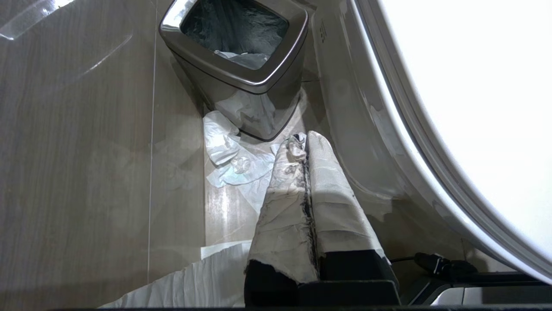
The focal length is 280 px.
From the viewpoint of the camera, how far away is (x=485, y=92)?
10.66 inches

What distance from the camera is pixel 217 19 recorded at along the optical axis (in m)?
0.47

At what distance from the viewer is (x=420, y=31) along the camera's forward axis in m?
0.28

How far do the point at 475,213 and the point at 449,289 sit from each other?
6.50 inches

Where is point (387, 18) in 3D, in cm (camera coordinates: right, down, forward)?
(10.9, -13.8, 27.6)

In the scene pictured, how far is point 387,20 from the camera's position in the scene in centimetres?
27.6

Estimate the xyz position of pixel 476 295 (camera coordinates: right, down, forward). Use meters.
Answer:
(0.261, 0.178, 0.364)

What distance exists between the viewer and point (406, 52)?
273mm

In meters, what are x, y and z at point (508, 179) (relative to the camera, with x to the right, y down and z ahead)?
(0.219, 0.019, 0.263)

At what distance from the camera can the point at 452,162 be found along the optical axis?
0.27 m

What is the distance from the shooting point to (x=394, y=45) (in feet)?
0.91

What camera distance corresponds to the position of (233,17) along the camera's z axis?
46.6 centimetres

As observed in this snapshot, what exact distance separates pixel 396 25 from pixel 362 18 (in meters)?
0.04

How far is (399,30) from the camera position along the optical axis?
0.27 m

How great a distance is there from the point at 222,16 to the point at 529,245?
500 millimetres
